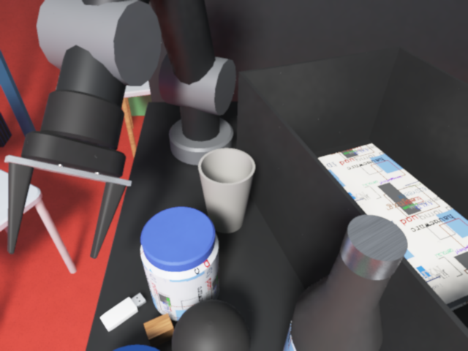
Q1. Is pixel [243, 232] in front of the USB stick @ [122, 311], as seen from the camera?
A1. nope

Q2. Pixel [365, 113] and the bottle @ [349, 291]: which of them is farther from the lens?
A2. pixel [365, 113]

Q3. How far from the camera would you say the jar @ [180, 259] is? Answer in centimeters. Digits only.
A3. 31

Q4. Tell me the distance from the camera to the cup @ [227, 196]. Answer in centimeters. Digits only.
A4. 41

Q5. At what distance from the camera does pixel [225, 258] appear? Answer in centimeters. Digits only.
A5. 44

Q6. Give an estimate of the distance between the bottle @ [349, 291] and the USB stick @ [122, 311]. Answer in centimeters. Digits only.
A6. 27

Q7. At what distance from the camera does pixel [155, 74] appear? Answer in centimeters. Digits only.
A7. 78

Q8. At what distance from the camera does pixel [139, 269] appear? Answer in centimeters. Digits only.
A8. 43

